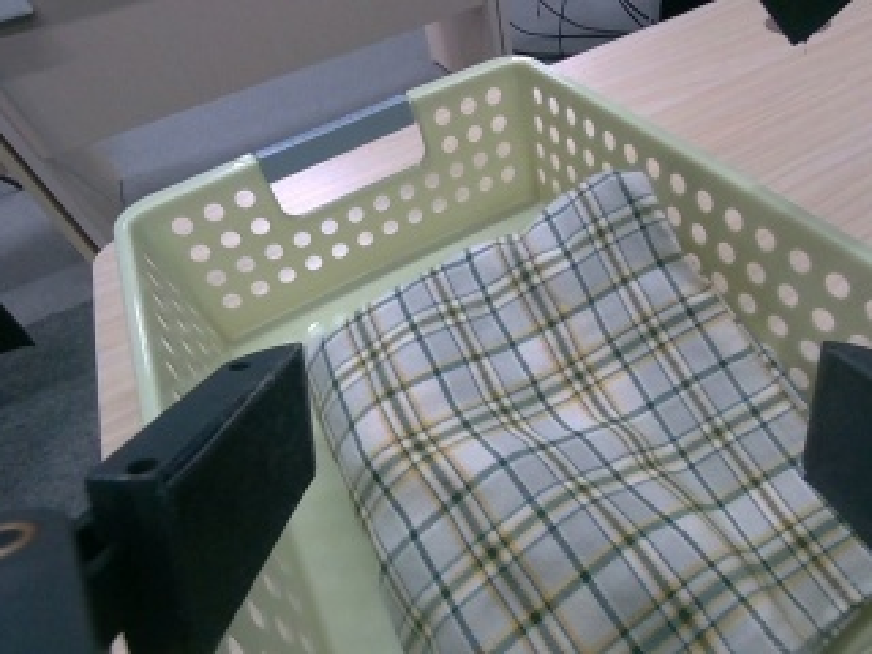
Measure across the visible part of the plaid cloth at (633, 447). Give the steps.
Actual size ≈ 14.9 cm
Endpoints: (384, 575), (775, 376)
Size in pixels = √((775 − 384)² + (575 − 376)²) = 439 px
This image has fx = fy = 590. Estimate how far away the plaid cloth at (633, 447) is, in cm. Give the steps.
Distance from the camera = focal length × actual size ÷ size in pixels = 590 × 14.9 ÷ 439 = 20.0 cm
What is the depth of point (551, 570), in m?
0.162
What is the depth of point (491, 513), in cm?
17.2
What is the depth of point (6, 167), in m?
1.295
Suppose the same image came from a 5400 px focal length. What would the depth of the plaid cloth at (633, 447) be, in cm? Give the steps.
Distance from the camera = focal length × actual size ÷ size in pixels = 5400 × 14.9 ÷ 439 = 183.3 cm
